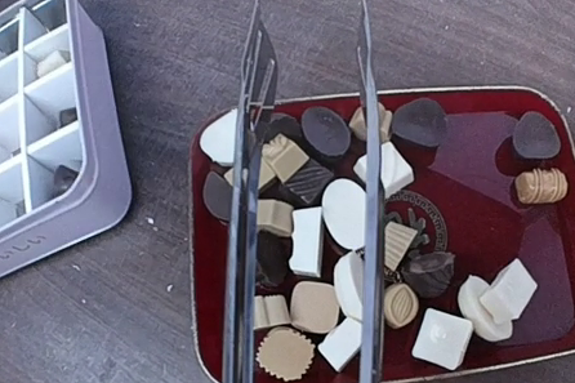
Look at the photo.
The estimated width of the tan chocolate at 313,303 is 2.6 cm.
